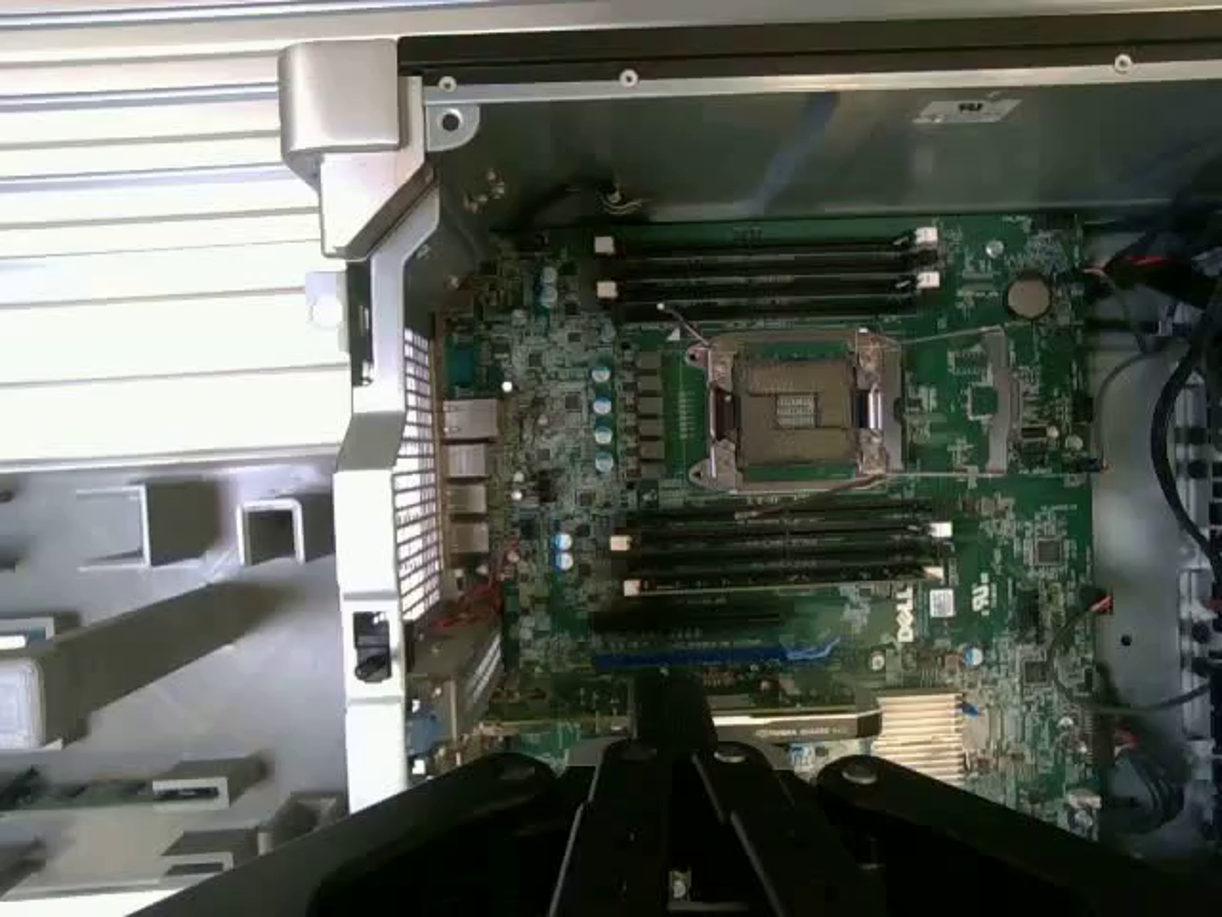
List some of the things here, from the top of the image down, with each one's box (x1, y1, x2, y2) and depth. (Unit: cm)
- black cable: [1106, 157, 1222, 267]; 35.5 cm
- black cable: [502, 176, 645, 233]; 32.8 cm
- green computer motherboard: [439, 214, 1098, 835]; 35.9 cm
- black cable: [1149, 283, 1222, 583]; 31.5 cm
- black cable: [353, 651, 391, 682]; 20.9 cm
- black cable: [1107, 747, 1184, 835]; 36.8 cm

